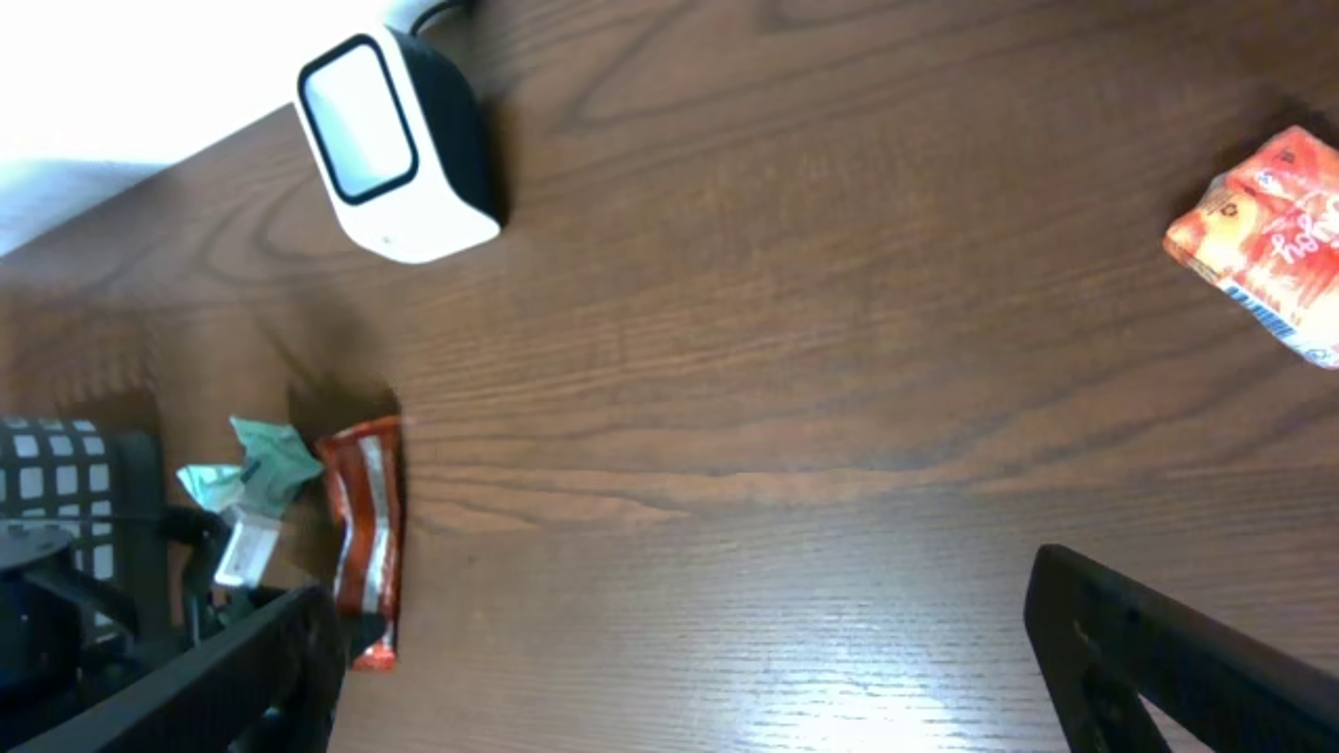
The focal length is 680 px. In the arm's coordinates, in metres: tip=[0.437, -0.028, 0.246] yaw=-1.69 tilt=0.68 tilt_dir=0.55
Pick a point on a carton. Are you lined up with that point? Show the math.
Carton: at (1266, 231)
Going straight down, the gripper lands at: (906, 490)
Gap right in the image ≈ 0.129 m
Gap up in the image ≈ 0.099 m
Image right, in the arm's axes = (cos(yaw), sin(yaw)) = (cos(-1.69), sin(-1.69)) = (-0.119, -0.993)
Image up, in the arm's axes = (-sin(yaw), cos(yaw)) = (0.993, -0.119)
Move = gap right × image right + gap up × image up = 0.129 × (-0.119, -0.993) + 0.099 × (0.993, -0.119) = (0.083, -0.140) m
New position = tip + move = (0.437, -0.028) + (0.083, -0.140) = (0.520, -0.168) m
Length of the move = √(0.083² + (-0.140)²) = 0.163 m
Lined up (within 0.02 m)? 0.163 ≥ 0.02, so no
